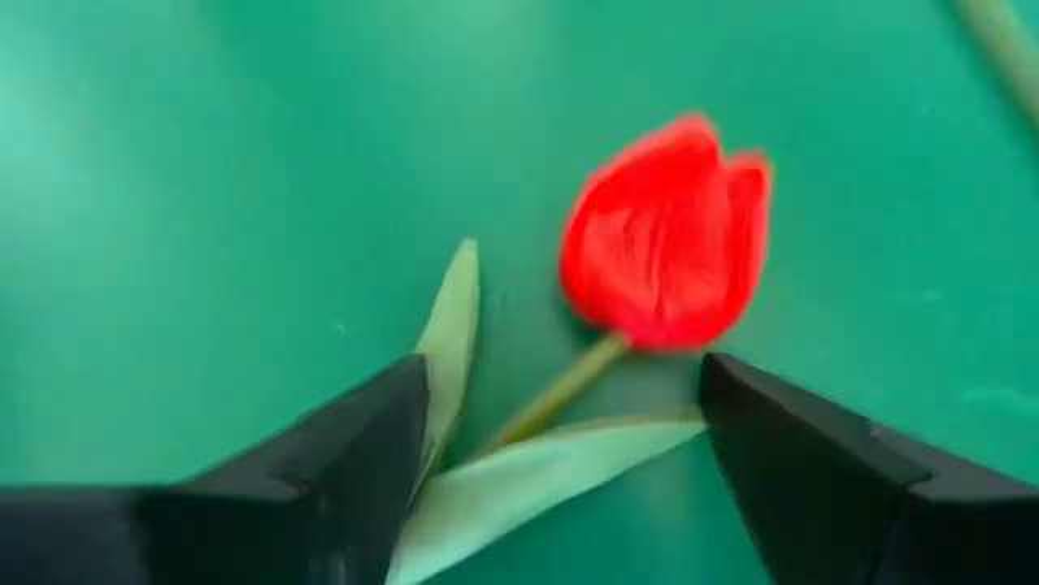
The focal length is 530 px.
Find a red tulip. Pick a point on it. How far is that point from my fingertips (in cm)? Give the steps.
Where the fingertips would meet: pixel (568, 377), depth ≈ 10.9 cm
Red tulip: pixel (669, 231), depth ≈ 11.1 cm
Forward = object depth - fingertip depth = 11.1 - 10.9 = 0.2 cm
Right of the fingertips ≈ 2.2 cm
Down from the fingertips ≈ -3.0 cm
Distance = √(forward² + right² + down²) = √(0.2² + 2.2² + (-3.0)²) = 3.7 cm
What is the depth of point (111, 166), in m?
0.142
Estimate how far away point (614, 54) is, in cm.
13.9
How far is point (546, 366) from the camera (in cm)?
11.6
